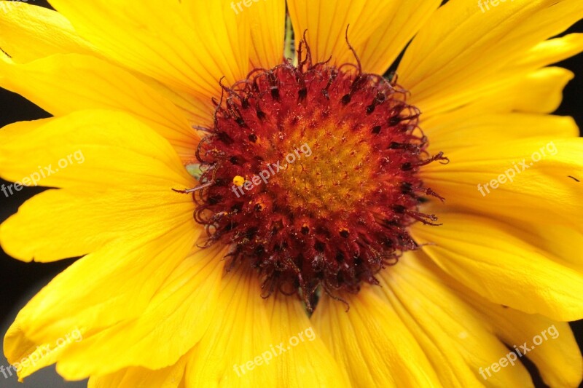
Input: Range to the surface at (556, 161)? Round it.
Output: ~9 centimetres
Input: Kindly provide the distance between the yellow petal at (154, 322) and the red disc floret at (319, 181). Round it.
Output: ~2 centimetres
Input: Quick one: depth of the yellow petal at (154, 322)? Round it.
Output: ~9 centimetres
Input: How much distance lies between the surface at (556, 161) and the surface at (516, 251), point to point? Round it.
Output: ~1 centimetre
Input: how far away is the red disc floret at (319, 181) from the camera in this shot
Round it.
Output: ~9 centimetres
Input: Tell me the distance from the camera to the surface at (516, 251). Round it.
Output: ~10 centimetres
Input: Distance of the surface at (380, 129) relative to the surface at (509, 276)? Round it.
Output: ~2 centimetres
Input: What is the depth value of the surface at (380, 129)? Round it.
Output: ~10 centimetres
